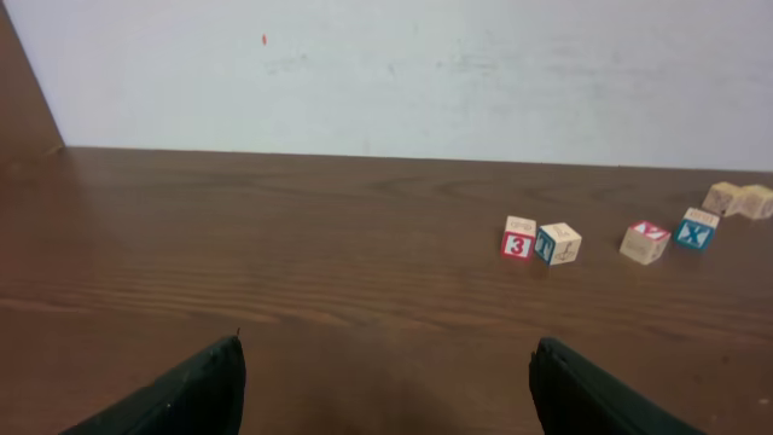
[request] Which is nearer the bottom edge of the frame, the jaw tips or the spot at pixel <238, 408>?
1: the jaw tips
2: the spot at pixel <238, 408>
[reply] 2
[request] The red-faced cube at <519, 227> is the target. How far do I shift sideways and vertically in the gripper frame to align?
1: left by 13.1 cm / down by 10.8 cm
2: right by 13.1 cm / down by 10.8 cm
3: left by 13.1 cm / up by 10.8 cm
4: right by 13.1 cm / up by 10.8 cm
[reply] 2
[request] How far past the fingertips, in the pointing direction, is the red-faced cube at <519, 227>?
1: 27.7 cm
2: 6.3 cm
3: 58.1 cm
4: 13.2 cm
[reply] 1
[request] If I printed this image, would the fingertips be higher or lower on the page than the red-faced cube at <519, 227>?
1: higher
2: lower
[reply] 2
